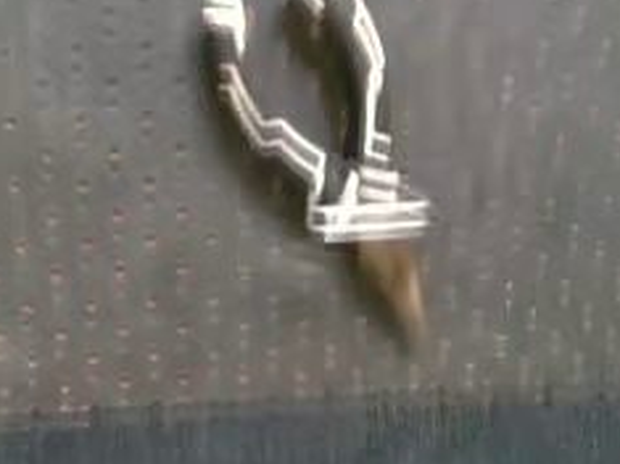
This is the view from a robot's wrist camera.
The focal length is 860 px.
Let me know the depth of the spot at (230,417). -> I'd say 38.0 centimeters.
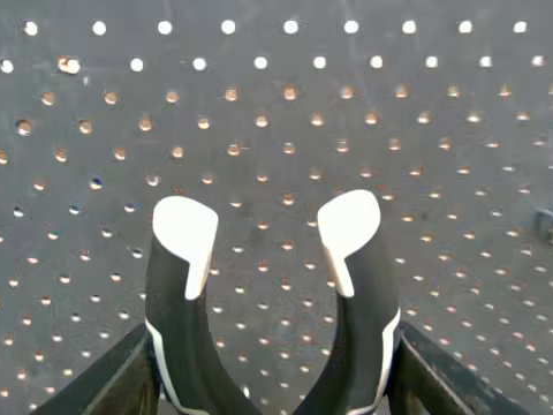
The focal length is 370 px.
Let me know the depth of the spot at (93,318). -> I'd say 20.7 centimeters.
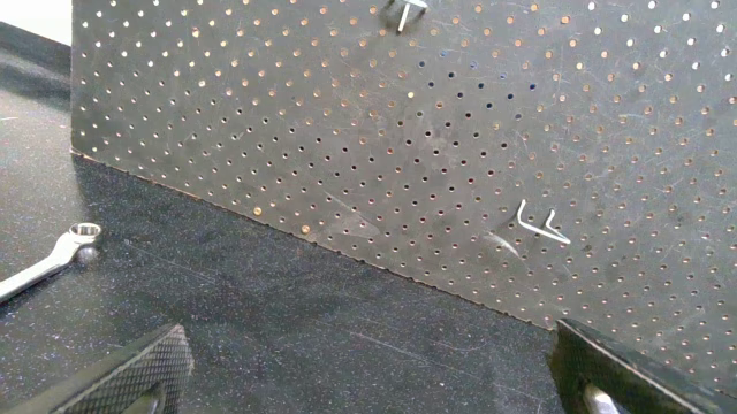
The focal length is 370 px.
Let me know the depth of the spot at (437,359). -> I'd say 30.6 centimeters.
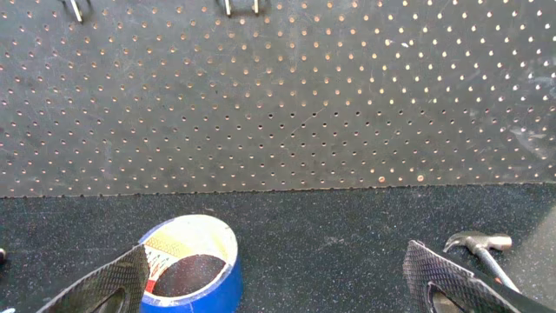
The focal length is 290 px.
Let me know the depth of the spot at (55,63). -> I'd say 31.8 centimeters.
